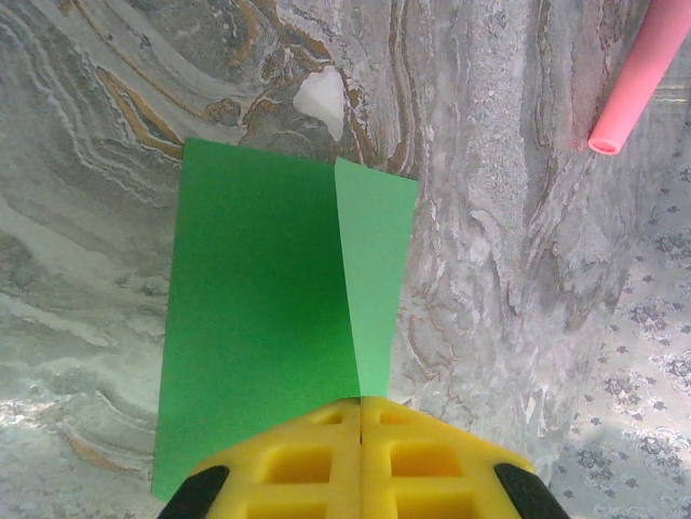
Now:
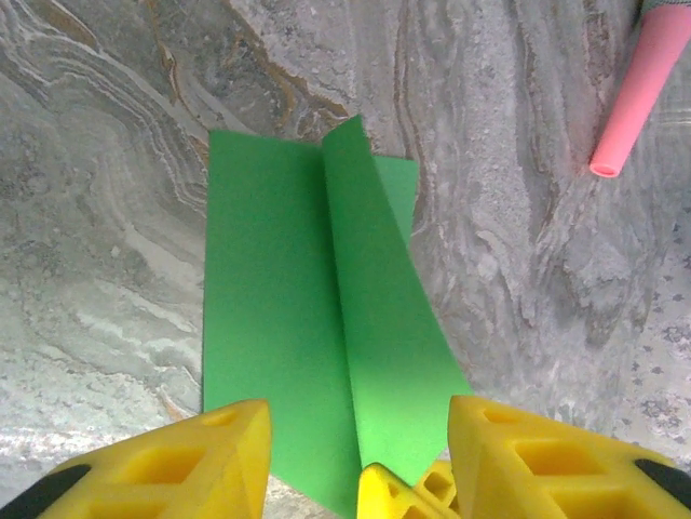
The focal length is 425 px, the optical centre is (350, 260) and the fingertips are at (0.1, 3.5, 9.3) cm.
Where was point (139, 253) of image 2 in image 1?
[19, 241]
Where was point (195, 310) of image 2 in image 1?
[115, 317]
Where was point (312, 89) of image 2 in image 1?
[283, 15]
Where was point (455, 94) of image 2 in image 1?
[460, 43]
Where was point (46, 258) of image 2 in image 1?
out of view
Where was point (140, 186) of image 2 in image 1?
[18, 140]
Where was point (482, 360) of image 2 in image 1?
[465, 352]
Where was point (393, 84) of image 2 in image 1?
[389, 22]
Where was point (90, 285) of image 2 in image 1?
out of view
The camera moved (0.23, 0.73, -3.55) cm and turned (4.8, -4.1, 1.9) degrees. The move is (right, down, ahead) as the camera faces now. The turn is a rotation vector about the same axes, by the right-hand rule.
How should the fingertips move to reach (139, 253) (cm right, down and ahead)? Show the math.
Same point in image 1: (19, 241)
Lens distortion: small
Corrected for the turn = (19, 241) rotated by (-4.8, 4.1, -1.9) degrees = (65, 287)
Parallax in x = 65 − 139 = -74 px
Pixels from centre = 65 − 350 = -285 px
Depth = (focal length × move right − pixels from centre × move ahead) / parallax = (425 × 0.23 − (-285) × (-3.55)) / (-74) = (97.75 − 1011.75) / (-74) = -914 / (-74) = 12.4 cm
Right of the camera = (x − centre x) × depth / focal length = (139 − 350) × 12.4 / 425 = -6.2 cm
Down from the camera = (y − centre y) × depth / focal length = (253 − 260) × 12.4 / 425 = -0.2 cm
From the fingertips = (right, down, depth) − fingertips = (-6.2, -0.2, 12.4) − (0.1, 3.5, 9.3) = (-6.3, -3.7, 3.1) cm
Would closing now pinch that exact spot? no
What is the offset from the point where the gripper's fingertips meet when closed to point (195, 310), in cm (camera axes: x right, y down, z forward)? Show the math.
Same point in image 1: (115, 317)
Lens distortion: small
Corrected for the turn = (115, 317) rotated by (-4.8, 4.1, -1.9) degrees = (153, 358)
Parallax in y = 358 − 310 = 48 px
Pixels from centre = 358 − 260 = 98 px
Depth = (focal length × move down − pixels from centre × move ahead) / parallax = (425 × 0.73 − 98 × (-3.55)) / 48 = (310.25 − (-347.9)) / 48 = 658.15 / 48 = 13.7 cm
Right of the camera = (x − centre x) × depth / focal length = (195 − 350) × 13.7 / 425 = -5.0 cm
Down from the camera = (y − centre y) × depth / focal length = (310 − 260) × 13.7 / 425 = 1.6 cm
From the fingertips = (right, down, depth) − fingertips = (-5.0, 1.6, 13.7) − (0.1, 3.5, 9.3) = (-5.1, -1.9, 4.4) cm
Would closing now pinch that exact spot? no
